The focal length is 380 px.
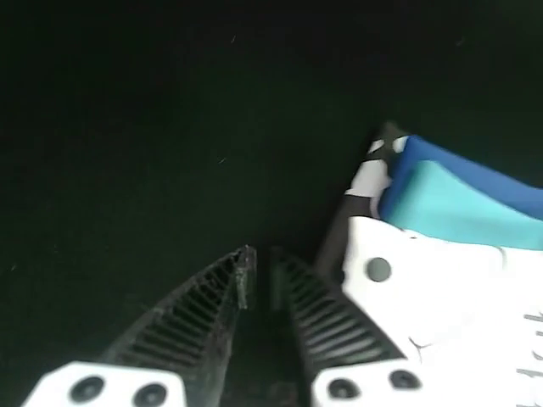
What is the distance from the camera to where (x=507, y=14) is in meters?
0.245

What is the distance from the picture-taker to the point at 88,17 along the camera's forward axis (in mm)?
206

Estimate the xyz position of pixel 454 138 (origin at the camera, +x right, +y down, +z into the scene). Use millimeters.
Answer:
(112, -35, 231)

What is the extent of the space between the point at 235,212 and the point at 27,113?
0.390ft

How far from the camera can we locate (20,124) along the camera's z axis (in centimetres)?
19.9

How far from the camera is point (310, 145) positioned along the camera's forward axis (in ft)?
0.727

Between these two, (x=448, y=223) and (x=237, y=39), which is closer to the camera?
(x=448, y=223)

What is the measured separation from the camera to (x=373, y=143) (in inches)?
8.67

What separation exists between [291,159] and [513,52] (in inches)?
6.34

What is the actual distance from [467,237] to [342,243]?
0.199 ft

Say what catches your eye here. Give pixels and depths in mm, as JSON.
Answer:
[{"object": "cyan shirt", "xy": [450, 209], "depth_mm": 171}, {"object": "white shirt", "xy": [441, 314], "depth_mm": 167}, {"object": "blue shirt", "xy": [475, 166], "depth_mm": 177}]

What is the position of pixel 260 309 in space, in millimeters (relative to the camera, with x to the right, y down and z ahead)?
(-4, 60, 206)

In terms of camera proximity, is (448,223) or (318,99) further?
(318,99)

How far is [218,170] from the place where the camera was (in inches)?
8.41

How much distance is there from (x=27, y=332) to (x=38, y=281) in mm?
26

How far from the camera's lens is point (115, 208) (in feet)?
0.674

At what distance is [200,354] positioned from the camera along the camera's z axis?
0.087m
